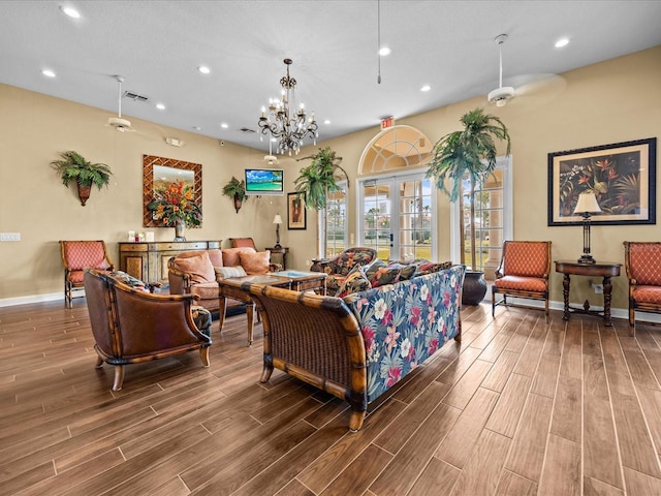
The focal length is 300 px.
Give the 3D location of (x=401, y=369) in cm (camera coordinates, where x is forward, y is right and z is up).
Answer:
(217, 51, -87)

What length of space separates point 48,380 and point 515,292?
506cm

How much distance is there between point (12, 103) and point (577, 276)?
29.1 feet

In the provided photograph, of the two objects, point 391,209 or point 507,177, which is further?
point 391,209

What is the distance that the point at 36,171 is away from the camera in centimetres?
491

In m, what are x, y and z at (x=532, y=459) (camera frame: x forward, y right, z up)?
(1.52, 1.02, -1.07)

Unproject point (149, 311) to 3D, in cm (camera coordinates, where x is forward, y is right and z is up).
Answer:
(230, -139, -49)

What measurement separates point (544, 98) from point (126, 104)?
6.77m

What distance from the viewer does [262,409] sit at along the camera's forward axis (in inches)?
78.2

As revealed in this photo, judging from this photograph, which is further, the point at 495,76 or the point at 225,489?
the point at 495,76

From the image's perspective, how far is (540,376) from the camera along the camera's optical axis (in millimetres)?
2389

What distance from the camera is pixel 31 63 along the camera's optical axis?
399cm

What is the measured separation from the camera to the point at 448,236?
17.6 ft

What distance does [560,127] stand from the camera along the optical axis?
170 inches

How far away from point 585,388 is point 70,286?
655 cm

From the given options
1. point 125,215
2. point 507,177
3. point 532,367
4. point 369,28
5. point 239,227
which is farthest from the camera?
point 239,227

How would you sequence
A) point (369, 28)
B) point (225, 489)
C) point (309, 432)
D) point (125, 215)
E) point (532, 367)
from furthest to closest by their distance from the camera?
point (125, 215) > point (369, 28) > point (532, 367) > point (309, 432) > point (225, 489)

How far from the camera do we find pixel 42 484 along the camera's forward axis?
1390 mm

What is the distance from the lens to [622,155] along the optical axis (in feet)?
12.8

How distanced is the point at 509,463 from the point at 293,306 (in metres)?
1.40

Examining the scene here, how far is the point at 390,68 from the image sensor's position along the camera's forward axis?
4.14 meters

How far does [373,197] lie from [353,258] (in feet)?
6.80

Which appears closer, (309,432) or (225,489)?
(225,489)
